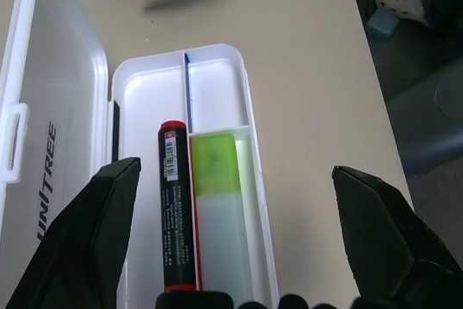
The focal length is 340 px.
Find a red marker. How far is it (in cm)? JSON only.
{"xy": [175, 221], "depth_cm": 18.4}
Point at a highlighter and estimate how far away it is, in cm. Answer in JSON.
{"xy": [218, 213], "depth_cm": 18.6}
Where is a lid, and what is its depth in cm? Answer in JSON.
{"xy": [41, 169], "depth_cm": 14.6}
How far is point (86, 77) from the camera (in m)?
0.20
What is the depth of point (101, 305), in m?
0.09
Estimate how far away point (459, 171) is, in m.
0.90
